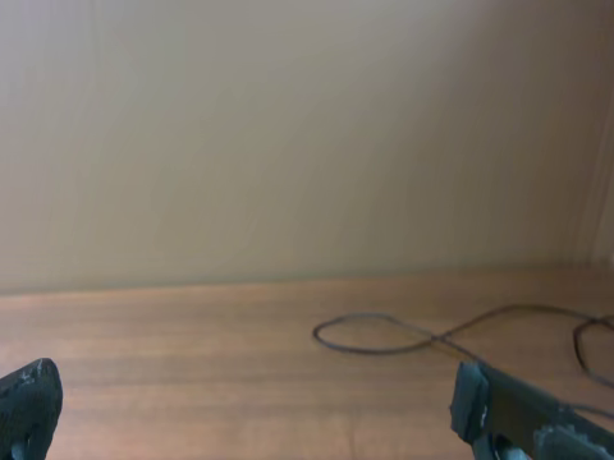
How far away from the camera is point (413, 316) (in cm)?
55.0

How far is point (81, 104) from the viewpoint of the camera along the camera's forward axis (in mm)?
549

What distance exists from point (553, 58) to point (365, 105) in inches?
10.21

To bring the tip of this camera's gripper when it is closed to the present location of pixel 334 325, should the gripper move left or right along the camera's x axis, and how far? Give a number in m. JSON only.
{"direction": "right", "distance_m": 0.044}

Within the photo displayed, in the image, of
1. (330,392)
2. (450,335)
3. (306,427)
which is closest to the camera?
(306,427)

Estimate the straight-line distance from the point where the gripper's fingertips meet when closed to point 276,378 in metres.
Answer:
0.36

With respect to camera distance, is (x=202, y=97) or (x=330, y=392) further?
(x=202, y=97)

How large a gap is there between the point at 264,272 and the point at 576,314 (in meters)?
0.42

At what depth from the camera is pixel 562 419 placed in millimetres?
71

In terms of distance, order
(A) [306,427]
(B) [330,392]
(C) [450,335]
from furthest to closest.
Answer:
(C) [450,335] → (B) [330,392] → (A) [306,427]

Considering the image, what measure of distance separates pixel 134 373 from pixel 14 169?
1.212 ft

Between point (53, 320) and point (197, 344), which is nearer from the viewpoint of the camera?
point (197, 344)

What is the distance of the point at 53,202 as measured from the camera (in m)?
0.59

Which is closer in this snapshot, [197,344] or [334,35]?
[197,344]

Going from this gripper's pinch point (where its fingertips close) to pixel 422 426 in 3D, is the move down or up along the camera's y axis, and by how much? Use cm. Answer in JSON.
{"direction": "down", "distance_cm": 13.9}

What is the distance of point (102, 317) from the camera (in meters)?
0.56

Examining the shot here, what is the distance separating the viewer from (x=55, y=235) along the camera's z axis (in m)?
0.61

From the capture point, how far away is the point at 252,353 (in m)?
0.48

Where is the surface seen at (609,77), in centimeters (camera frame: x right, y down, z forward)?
(41.4, -21.1, 61.3)

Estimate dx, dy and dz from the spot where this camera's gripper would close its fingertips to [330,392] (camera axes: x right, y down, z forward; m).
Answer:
(0.033, 0.128, 0.323)

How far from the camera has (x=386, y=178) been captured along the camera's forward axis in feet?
2.06

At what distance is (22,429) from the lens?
7.4 cm

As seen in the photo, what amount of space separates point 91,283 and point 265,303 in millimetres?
294

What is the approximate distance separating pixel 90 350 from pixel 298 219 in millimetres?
339

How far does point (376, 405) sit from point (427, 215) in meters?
0.34

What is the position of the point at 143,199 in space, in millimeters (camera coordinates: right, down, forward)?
(-246, -45, 603)

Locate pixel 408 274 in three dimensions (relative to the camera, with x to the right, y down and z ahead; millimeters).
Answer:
(156, 68, 664)
